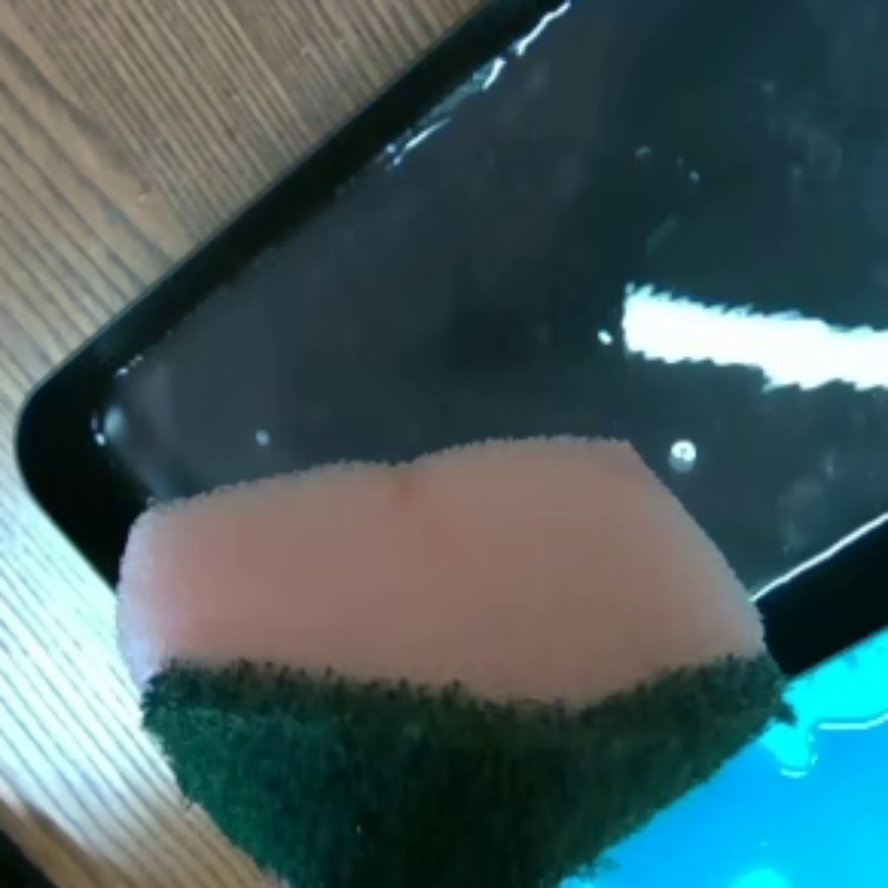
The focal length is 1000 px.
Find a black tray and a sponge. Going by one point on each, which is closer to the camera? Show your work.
Black tray: pixel (752, 175), depth: about 26.3 cm
Sponge: pixel (440, 639), depth: about 7.0 cm
Comparison: 7.0 < 26.3
Answer: sponge
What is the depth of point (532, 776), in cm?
6.5
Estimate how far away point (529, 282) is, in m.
0.279
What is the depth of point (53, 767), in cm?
36.1
